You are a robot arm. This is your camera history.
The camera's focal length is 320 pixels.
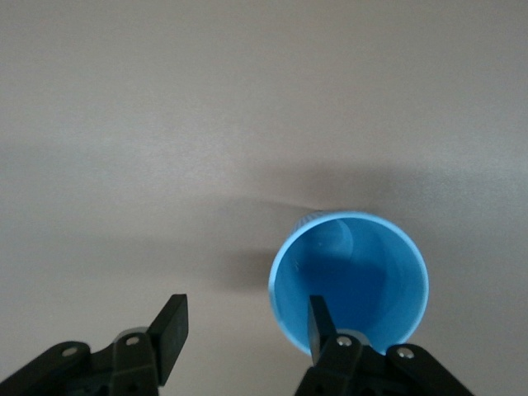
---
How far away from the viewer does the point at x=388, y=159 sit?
Approximately 26.0 centimetres.

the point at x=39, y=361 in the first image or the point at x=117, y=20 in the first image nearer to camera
The point at x=39, y=361 in the first image.

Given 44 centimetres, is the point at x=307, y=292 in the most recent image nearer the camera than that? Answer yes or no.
Yes.

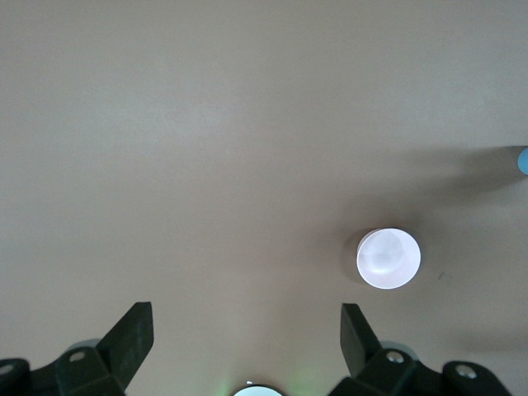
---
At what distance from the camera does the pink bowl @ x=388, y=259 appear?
Approximately 63.9 centimetres.

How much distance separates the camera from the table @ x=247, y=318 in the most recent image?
Approximately 67.2 centimetres.

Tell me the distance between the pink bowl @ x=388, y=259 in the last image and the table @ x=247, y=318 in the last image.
Approximately 31.5 centimetres.

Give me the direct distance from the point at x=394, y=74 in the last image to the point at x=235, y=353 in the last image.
Approximately 64.4 centimetres.

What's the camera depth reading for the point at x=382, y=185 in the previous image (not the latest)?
Approximately 26.2 centimetres.

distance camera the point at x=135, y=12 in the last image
Approximately 57.8 centimetres.

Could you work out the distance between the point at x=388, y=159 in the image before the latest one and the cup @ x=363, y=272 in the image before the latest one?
Approximately 9.4 centimetres.

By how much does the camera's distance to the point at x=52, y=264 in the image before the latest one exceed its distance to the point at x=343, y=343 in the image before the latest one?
Approximately 16.3 centimetres.

